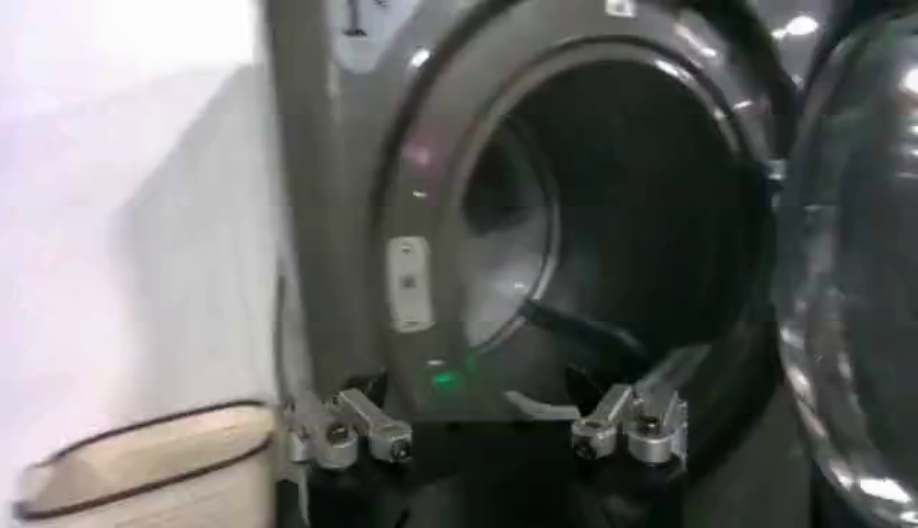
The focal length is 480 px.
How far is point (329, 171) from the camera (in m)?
0.40
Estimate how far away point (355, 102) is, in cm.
39.6
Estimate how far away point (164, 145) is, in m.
1.04
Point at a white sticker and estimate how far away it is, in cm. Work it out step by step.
Position in the image: (406, 251)
Endpoints: (405, 236), (412, 332)
Size in the image = √((412 − 405)² + (332 − 236)²) = 96 px
True size ≈ 8.9 cm
Distance = focal length × true size ÷ size in the image = 480 × 8.9 ÷ 96 = 44.5 cm
